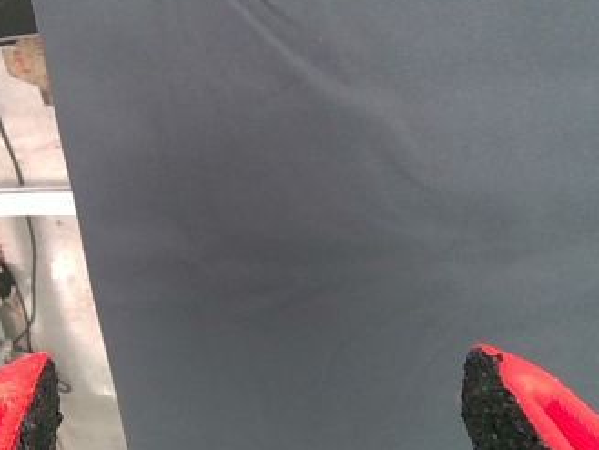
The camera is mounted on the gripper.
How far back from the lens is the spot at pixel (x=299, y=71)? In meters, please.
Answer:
0.242 m.
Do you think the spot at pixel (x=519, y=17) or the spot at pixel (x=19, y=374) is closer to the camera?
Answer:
The spot at pixel (x=19, y=374).
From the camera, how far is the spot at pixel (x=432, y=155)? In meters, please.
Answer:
0.252 m.
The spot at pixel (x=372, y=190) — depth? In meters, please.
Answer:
0.259 m.
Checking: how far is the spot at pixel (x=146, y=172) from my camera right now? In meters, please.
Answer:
0.262 m.
